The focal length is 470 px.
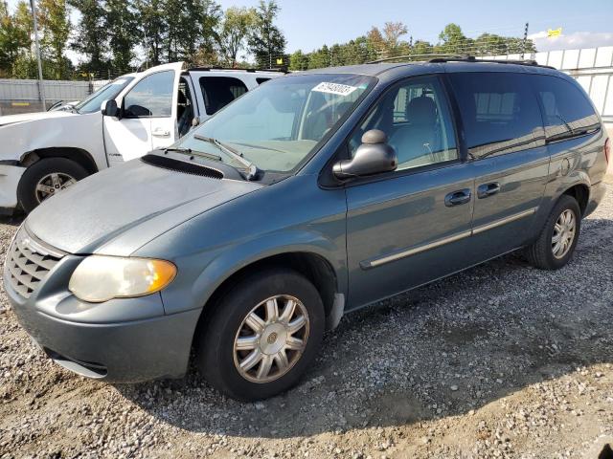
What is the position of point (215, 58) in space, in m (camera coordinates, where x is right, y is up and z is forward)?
(-9.11, 17.02, 46.66)

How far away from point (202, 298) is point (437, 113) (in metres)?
2.08

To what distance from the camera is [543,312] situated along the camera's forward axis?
12.1ft

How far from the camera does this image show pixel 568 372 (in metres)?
2.90

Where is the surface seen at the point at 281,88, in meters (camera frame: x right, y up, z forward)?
(-0.19, 1.06, 3.51)

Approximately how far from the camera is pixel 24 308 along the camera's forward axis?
227cm

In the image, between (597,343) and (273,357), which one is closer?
(273,357)

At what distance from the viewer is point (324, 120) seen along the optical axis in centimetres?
291

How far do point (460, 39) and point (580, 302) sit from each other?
29.3 m

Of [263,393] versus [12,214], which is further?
[12,214]

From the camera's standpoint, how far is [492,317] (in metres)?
3.58

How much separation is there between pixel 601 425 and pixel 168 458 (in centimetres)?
221

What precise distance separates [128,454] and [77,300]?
2.54 feet

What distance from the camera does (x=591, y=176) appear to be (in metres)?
4.49

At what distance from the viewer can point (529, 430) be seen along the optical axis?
241 centimetres

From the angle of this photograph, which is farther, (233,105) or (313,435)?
(233,105)

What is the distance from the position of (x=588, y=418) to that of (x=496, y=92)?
2428 millimetres

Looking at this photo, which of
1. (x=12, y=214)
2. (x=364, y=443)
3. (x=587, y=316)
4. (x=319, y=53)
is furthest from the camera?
(x=319, y=53)

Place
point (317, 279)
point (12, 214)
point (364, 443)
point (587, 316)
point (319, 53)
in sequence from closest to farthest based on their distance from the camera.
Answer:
point (364, 443) → point (317, 279) → point (587, 316) → point (12, 214) → point (319, 53)

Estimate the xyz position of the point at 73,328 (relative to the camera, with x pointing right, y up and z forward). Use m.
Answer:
(-1.04, -0.44, 2.09)

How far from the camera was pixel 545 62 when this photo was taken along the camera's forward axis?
674 inches

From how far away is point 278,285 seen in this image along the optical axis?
245cm

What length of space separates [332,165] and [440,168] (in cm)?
89
